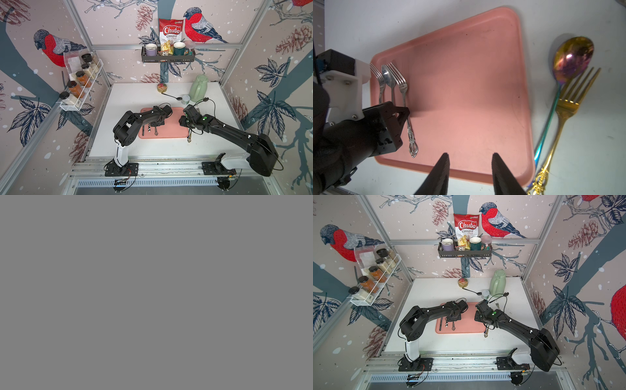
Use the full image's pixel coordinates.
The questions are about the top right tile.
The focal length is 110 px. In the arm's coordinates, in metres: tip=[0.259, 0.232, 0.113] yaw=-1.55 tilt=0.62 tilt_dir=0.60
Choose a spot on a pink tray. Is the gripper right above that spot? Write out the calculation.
Pink tray: pixel (465, 80)
Going straight down, the gripper lands at: (492, 130)
Gap right in the image ~ -0.049 m
Gap up in the image ~ 0.084 m
Image right, in the arm's axes = (cos(yaw), sin(yaw)) = (cos(-1.55), sin(-1.55)) = (0.021, -1.000)
Image up, in the arm's axes = (-sin(yaw), cos(yaw)) = (1.000, 0.021)
Move = gap right * image right + gap up * image up = -0.049 * (0.021, -1.000) + 0.084 * (1.000, 0.021) = (0.083, 0.051) m
Target = tip + move = (0.259, 0.232) + (0.083, 0.051) = (0.342, 0.283) m
Distance to move = sqrt(0.083**2 + 0.051**2) = 0.097 m
Lined up (within 0.02 m)? 0.097 >= 0.02, so no
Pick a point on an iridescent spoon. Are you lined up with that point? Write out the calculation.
Iridescent spoon: pixel (574, 55)
Going straight down, the gripper lands at: (492, 130)
Gap right in the image ~ 0.107 m
Gap up in the image ~ 0.102 m
Image right, in the arm's axes = (cos(yaw), sin(yaw)) = (cos(-1.55), sin(-1.55)) = (0.021, -1.000)
Image up, in the arm's axes = (-sin(yaw), cos(yaw)) = (1.000, 0.021)
Move = gap right * image right + gap up * image up = 0.107 * (0.021, -1.000) + 0.102 * (1.000, 0.021) = (0.104, -0.105) m
Target = tip + move = (0.259, 0.232) + (0.104, -0.105) = (0.363, 0.127) m
Distance to move = sqrt(0.104**2 + (-0.105)**2) = 0.148 m
Lined up (within 0.02 m)? 0.148 >= 0.02, so no
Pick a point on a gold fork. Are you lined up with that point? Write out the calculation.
Gold fork: pixel (566, 108)
Going straight down, the gripper lands at: (492, 130)
Gap right in the image ~ 0.104 m
Gap up in the image ~ 0.038 m
Image right, in the arm's axes = (cos(yaw), sin(yaw)) = (cos(-1.55), sin(-1.55)) = (0.021, -1.000)
Image up, in the arm's axes = (-sin(yaw), cos(yaw)) = (1.000, 0.021)
Move = gap right * image right + gap up * image up = 0.104 * (0.021, -1.000) + 0.038 * (1.000, 0.021) = (0.040, -0.103) m
Target = tip + move = (0.259, 0.232) + (0.040, -0.103) = (0.299, 0.129) m
Distance to move = sqrt(0.040**2 + (-0.103)**2) = 0.110 m
Lined up (within 0.02 m)? 0.110 >= 0.02, so no
